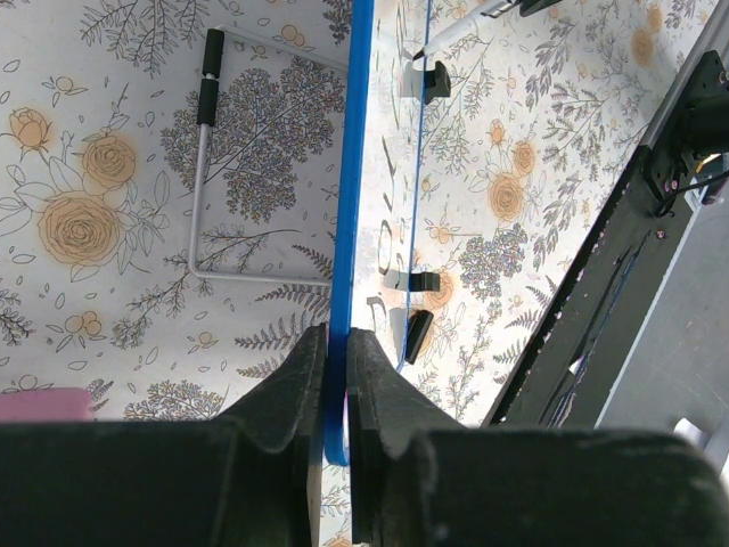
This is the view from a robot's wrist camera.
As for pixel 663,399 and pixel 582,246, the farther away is pixel 663,399.
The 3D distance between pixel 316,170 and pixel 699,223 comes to 515 mm.
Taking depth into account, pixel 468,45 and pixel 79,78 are 287 mm apart.
